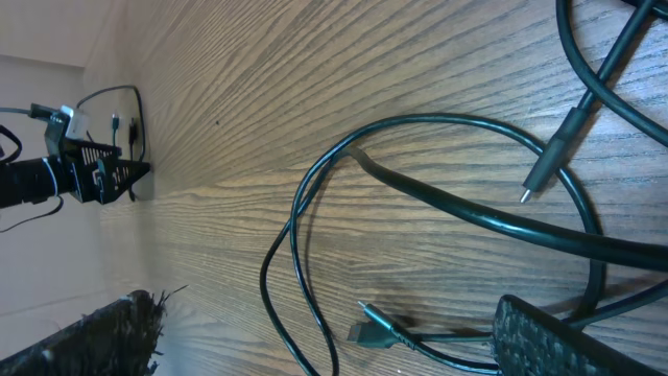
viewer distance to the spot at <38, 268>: 0.84 metres
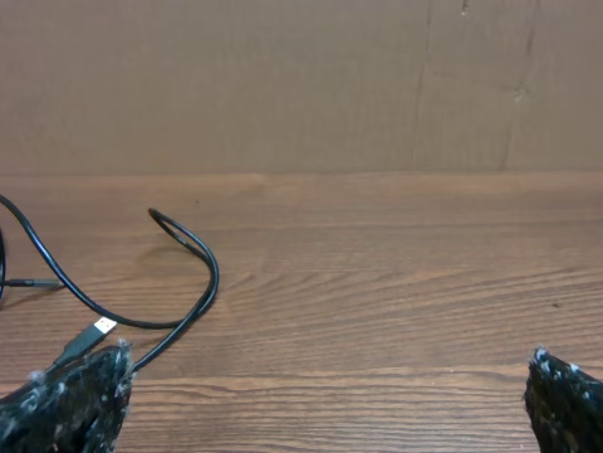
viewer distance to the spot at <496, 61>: 0.54 metres
